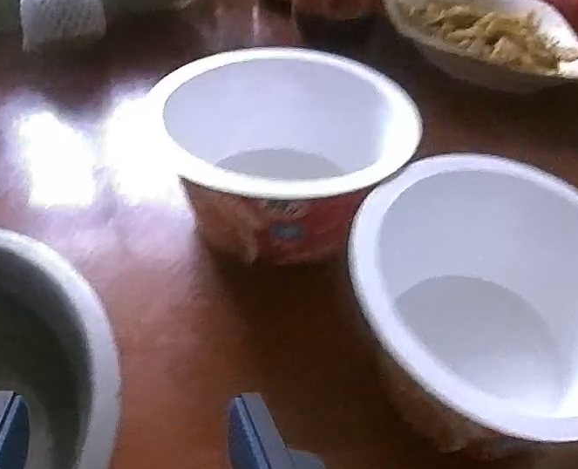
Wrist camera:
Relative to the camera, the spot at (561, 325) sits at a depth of 19 centimeters.
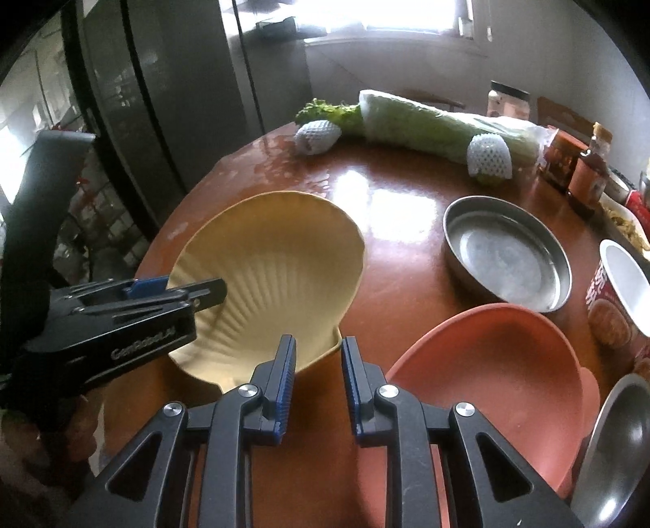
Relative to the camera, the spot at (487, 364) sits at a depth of 12 centimeters.
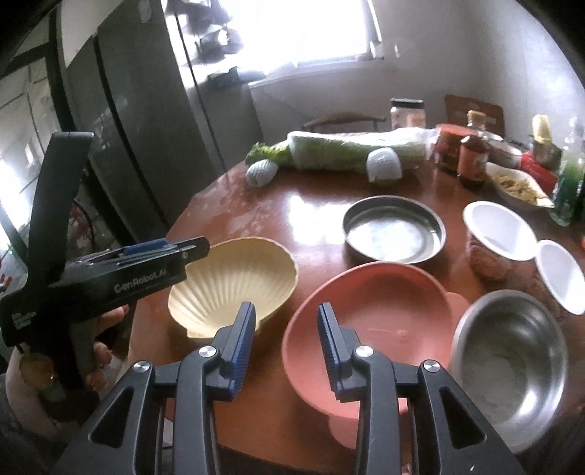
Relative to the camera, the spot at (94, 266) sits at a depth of 8 centimeters.
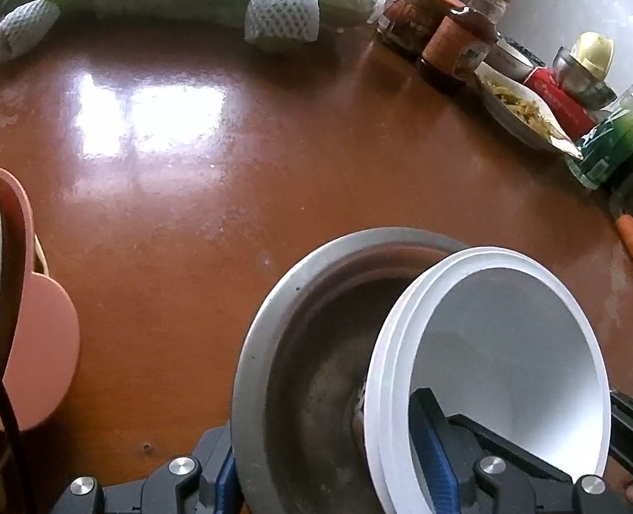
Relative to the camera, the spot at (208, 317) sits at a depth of 14 centimeters.
